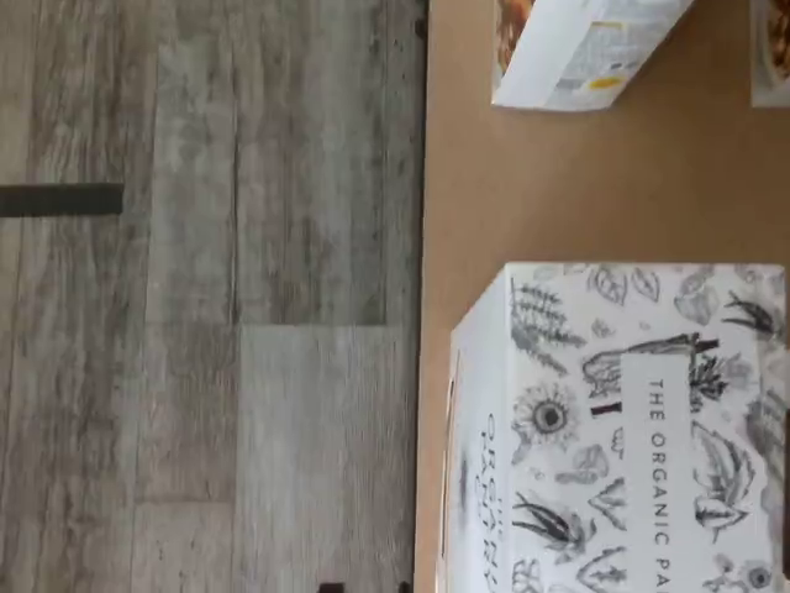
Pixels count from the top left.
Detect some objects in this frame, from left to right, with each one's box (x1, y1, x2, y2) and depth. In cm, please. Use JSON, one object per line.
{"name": "white food box", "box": [436, 263, 788, 593], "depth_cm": 16.2}
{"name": "white food box", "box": [493, 0, 692, 111], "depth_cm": 30.2}

